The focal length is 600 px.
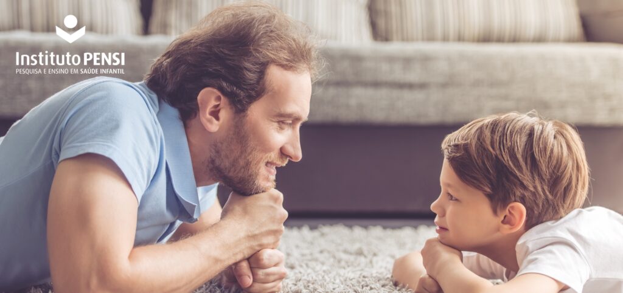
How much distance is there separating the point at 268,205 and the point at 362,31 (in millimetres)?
1278

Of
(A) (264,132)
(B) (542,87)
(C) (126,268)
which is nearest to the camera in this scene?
(C) (126,268)

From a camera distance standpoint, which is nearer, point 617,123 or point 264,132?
point 264,132

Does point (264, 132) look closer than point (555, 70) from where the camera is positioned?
Yes

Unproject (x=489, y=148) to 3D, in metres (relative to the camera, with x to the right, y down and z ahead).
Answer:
(0.30, 0.00, 1.03)

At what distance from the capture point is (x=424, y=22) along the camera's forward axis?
2164mm

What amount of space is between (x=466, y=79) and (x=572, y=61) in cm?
32

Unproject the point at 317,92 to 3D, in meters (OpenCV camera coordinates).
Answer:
(0.02, -0.15, 1.66)

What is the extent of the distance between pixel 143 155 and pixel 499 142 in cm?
59

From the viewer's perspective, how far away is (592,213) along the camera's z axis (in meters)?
1.02

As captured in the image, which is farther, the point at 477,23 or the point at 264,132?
the point at 477,23

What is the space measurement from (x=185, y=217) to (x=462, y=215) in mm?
469

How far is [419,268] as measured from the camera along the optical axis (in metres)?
1.14

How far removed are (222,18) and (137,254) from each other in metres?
0.48

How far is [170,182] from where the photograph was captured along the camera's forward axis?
0.95 metres

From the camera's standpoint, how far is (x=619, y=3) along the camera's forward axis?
2002 mm

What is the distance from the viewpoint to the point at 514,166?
1013 mm

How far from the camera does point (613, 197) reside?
1.84 meters

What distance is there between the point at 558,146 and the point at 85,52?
1228mm

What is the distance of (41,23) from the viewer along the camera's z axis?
1.90 metres

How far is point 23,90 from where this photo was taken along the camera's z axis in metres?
1.57

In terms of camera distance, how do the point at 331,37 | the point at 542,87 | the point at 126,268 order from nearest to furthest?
the point at 126,268 < the point at 542,87 < the point at 331,37

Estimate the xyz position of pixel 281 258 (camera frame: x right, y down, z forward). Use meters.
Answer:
(-0.05, 0.20, 1.05)
